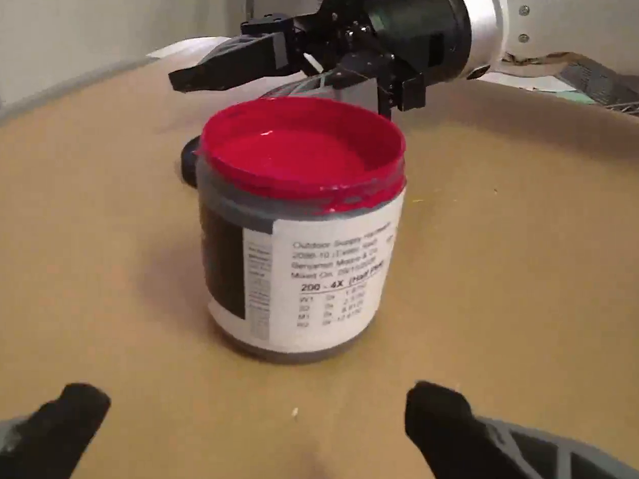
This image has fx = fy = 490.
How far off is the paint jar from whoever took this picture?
Approx. 18.2 centimeters
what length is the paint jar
Approx. 10.2 centimeters
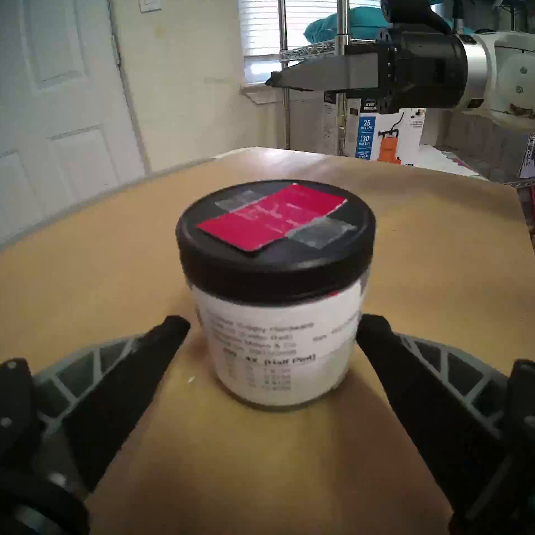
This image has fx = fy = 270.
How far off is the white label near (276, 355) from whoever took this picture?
Approx. 8.6 centimeters
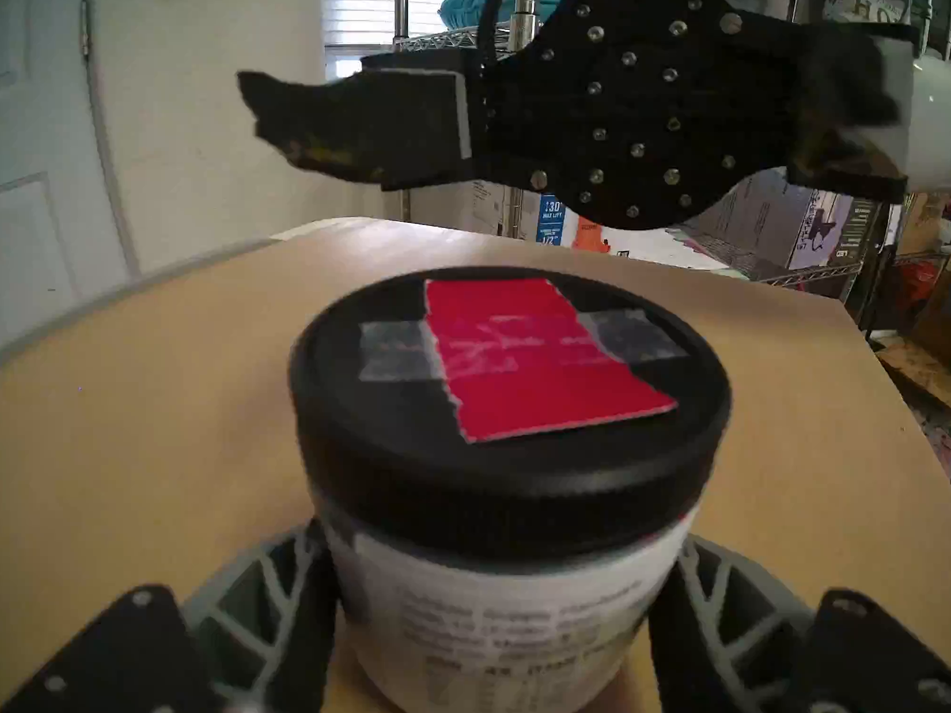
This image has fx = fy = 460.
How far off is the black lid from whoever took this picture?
Approx. 5.6 centimeters
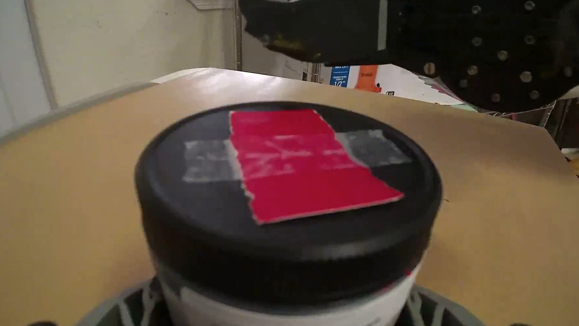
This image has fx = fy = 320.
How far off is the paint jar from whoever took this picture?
Approx. 6.2 centimeters
